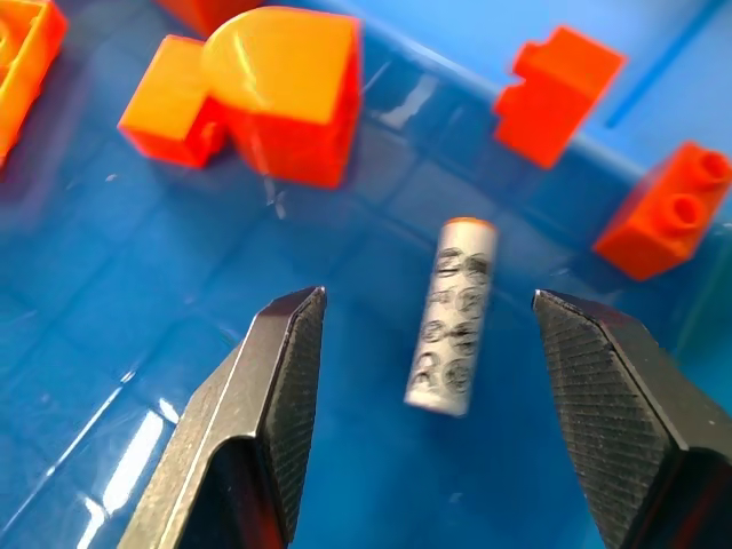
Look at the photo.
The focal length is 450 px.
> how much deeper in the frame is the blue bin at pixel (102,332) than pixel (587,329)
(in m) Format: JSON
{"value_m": 0.056}
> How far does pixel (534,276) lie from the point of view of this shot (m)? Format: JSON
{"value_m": 0.139}
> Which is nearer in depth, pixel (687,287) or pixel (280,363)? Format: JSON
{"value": "pixel (280,363)"}
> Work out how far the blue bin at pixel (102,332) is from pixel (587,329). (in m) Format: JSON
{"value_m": 0.132}
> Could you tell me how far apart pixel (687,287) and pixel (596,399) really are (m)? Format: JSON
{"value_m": 0.089}
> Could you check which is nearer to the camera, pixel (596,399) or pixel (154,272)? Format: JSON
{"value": "pixel (596,399)"}
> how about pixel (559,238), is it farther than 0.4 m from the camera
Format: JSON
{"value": false}
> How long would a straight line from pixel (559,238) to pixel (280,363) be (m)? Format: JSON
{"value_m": 0.108}
